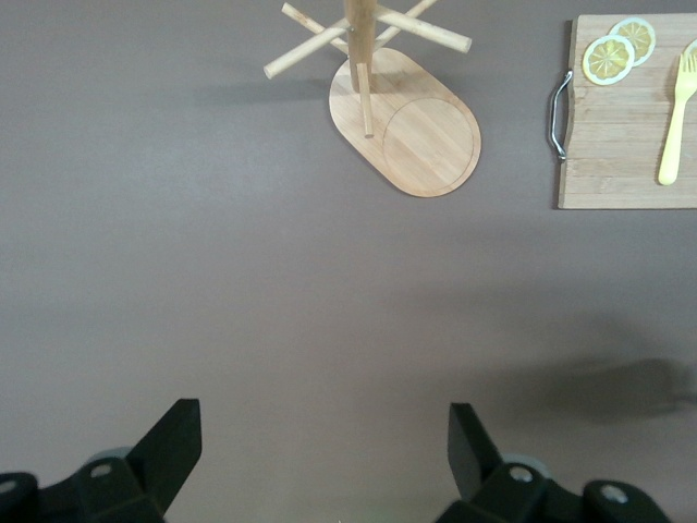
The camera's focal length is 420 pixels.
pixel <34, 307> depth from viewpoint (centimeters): 61.0
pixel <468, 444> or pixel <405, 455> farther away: pixel <405, 455>
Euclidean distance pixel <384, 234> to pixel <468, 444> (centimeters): 47.1
